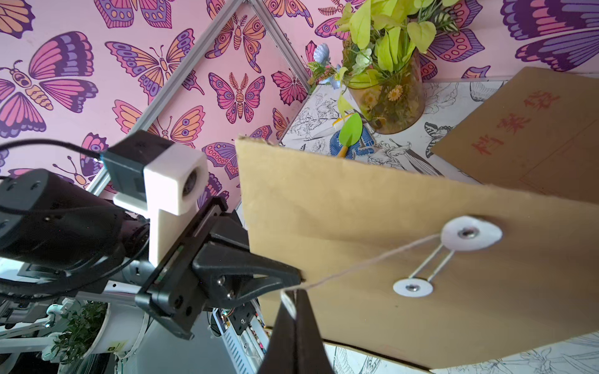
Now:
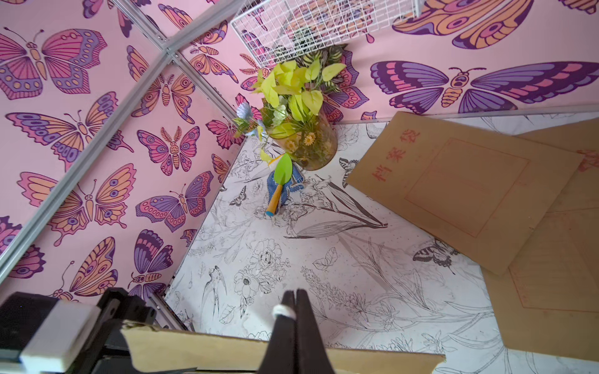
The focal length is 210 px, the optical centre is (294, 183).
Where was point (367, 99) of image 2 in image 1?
[481, 48]
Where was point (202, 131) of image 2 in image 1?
[267, 81]
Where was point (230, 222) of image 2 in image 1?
hidden
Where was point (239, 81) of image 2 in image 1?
[314, 25]
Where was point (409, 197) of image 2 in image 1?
[527, 179]
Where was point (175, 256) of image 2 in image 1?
[230, 203]
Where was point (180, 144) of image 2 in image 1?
[246, 93]
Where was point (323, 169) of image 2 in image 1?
[401, 134]
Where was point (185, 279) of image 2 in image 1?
hidden
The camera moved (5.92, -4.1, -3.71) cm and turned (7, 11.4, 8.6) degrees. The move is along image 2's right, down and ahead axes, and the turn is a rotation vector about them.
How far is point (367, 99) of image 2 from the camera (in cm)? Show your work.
In image 1: (481, 48)
Lens distortion: small, but non-square pixels can throw off triangulation
Depth by eye ≈ 58.7 cm
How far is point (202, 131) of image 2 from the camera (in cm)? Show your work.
In image 1: (267, 81)
Lens distortion: small, but non-square pixels can throw off triangulation
Depth by eye ≈ 87.1 cm
